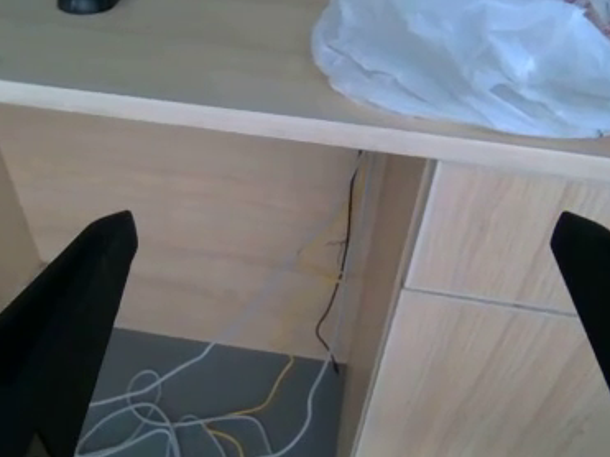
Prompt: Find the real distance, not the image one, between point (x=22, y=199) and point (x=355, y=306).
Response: I get 73.3 centimeters.

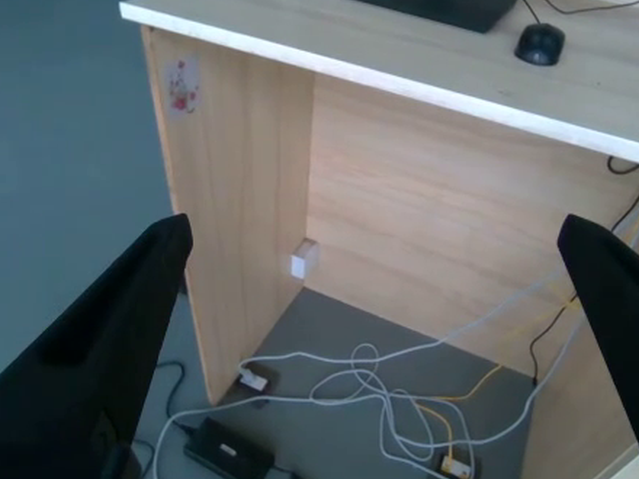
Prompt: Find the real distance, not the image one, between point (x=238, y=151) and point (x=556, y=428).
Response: I get 88.1 centimeters.

